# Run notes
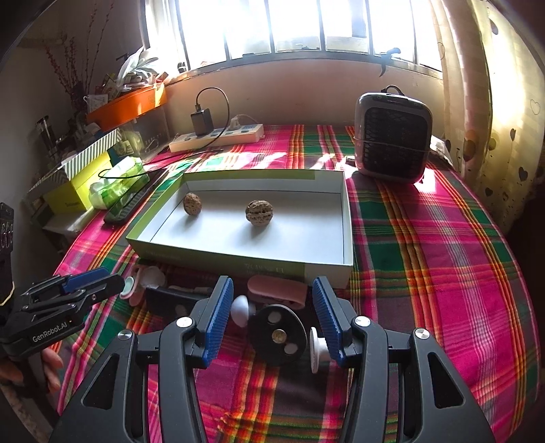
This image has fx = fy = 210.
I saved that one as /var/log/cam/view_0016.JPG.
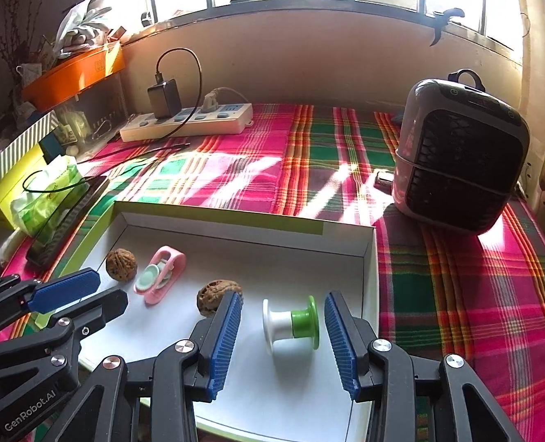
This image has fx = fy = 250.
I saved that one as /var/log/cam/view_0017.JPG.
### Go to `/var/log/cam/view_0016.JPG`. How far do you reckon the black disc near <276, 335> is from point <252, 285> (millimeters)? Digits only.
44

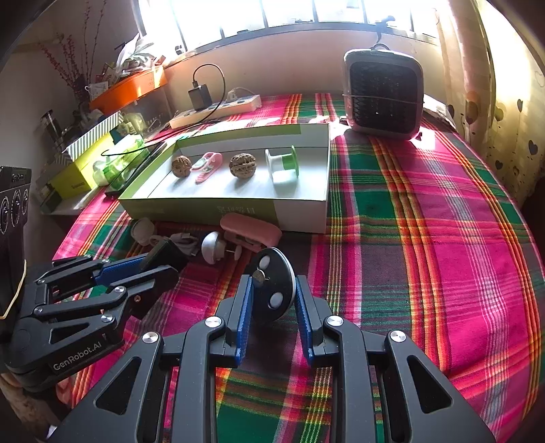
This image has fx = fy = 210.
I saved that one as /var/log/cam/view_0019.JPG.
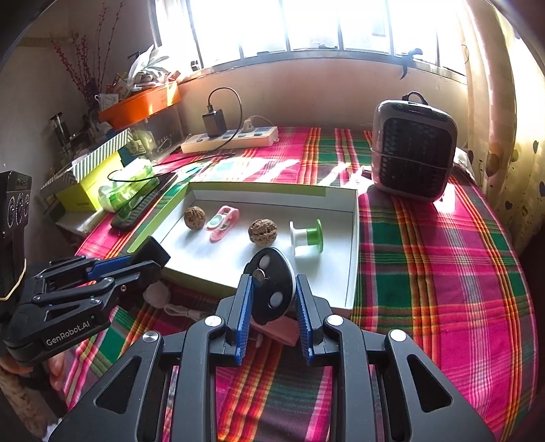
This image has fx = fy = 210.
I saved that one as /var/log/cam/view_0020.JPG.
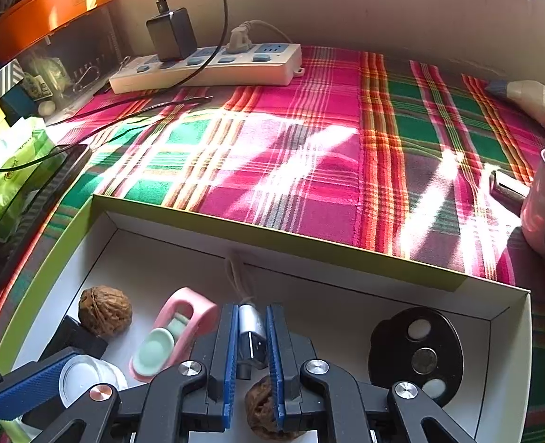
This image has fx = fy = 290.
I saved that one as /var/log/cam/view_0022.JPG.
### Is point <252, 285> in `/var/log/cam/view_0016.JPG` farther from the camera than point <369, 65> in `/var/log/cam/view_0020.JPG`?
No

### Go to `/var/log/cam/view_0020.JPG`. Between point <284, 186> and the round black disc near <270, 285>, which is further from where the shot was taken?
point <284, 186>

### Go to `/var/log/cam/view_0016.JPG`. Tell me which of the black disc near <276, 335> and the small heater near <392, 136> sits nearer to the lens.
black disc

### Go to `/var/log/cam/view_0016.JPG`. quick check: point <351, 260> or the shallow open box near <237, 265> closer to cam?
point <351, 260>

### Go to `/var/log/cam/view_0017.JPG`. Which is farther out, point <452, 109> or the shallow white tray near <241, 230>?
shallow white tray near <241, 230>

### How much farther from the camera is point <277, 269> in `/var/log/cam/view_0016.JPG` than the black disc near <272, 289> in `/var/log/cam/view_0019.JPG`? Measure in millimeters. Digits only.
52

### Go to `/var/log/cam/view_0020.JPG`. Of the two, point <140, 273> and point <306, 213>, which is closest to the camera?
point <140, 273>

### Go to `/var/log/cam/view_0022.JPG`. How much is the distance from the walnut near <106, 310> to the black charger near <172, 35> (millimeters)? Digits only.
312

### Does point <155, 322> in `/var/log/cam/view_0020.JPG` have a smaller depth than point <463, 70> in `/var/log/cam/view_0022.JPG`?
Yes

